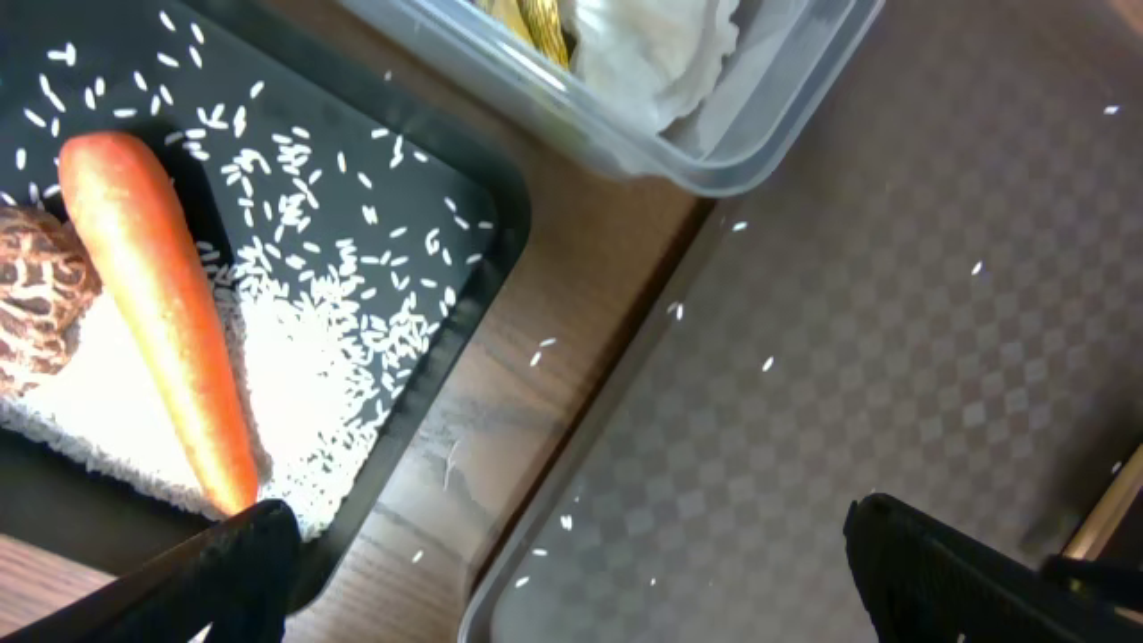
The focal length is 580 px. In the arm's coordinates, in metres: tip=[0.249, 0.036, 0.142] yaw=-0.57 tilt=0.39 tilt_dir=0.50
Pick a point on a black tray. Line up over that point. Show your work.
Black tray: pixel (74, 511)
Where the gripper would land: (504, 360)
Error right in the image ≈ -0.155 m
Error up in the image ≈ -0.049 m
Image right, in the arm's axes = (cos(yaw), sin(yaw)) = (cos(-0.57), sin(-0.57)) = (0.842, -0.540)
Image up, in the arm's axes = (-sin(yaw), cos(yaw)) = (0.540, 0.842)
Move = error right × image right + error up × image up = -0.155 × (0.842, -0.540) + (-0.049) × (0.540, 0.842) = (-0.157, 0.042) m
Target = tip + move = (0.249, 0.036) + (-0.157, 0.042) = (0.092, 0.078) m
Distance to move = √((-0.157)² + 0.042²) = 0.163 m
Lined up to begin with (within 0.02 m)? 0.163 ≥ 0.02, so no
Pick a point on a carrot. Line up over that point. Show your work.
Carrot: pixel (120, 199)
Where the gripper would land: (504, 360)
Error right in the image ≈ -0.126 m
Error up in the image ≈ 0.062 m
Image right, in the arm's axes = (cos(yaw), sin(yaw)) = (cos(-0.57), sin(-0.57)) = (0.842, -0.540)
Image up, in the arm's axes = (-sin(yaw), cos(yaw)) = (0.540, 0.842)
Move = error right × image right + error up × image up = -0.126 × (0.842, -0.540) + 0.062 × (0.540, 0.842) = (-0.073, 0.120) m
Target = tip + move = (0.249, 0.036) + (-0.073, 0.120) = (0.176, 0.156) m
Distance to move = √((-0.073)² + 0.120²) = 0.140 m
Lined up to begin with (within 0.02 m)? 0.140 ≥ 0.02, so no
